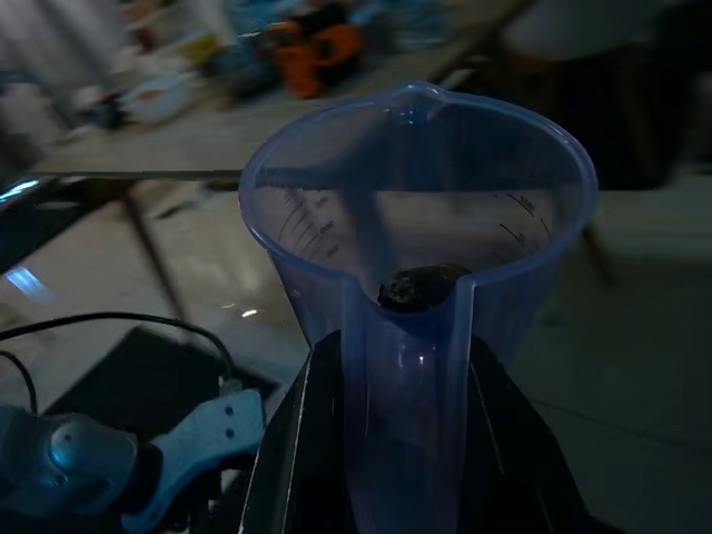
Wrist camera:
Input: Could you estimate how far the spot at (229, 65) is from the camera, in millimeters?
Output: 854
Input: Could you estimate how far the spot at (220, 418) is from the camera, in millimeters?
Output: 324
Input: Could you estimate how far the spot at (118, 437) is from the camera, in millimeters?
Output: 310
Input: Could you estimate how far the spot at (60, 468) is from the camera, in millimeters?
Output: 280
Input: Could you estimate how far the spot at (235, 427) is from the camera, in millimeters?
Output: 320
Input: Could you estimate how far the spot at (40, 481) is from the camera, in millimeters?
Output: 276
